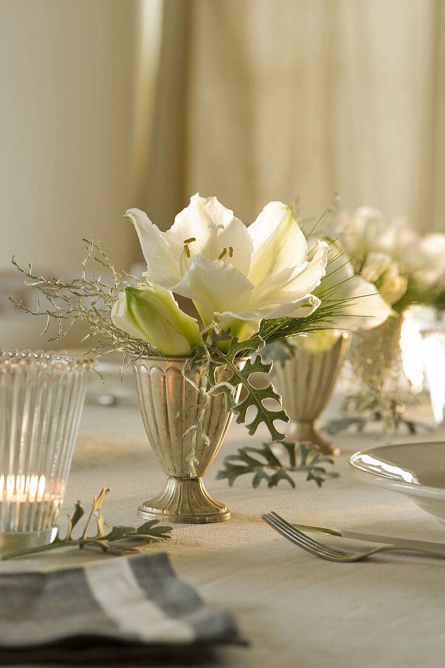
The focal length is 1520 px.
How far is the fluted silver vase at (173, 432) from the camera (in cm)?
100.2
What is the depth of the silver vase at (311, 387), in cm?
130.8
